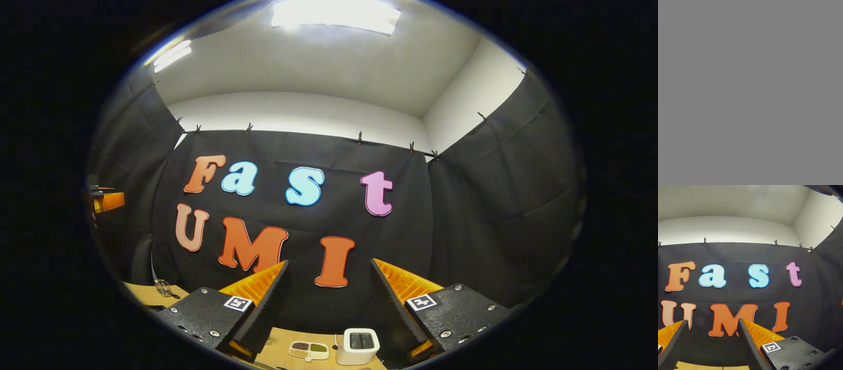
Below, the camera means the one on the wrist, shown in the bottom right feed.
Need the farther of pixel x=666, y=336 and pixel x=754, y=328 from the camera.
Answer: Pixel x=754, y=328
Distance, pixel x=760, y=346 to pixel x=761, y=338? No need to be exact.
Answer: 14 millimetres
distance camera pixel x=766, y=337
No need to be exact.
Answer: 94 millimetres
Let me know the depth of pixel x=779, y=339. No need to be exact.
Answer: 88 millimetres
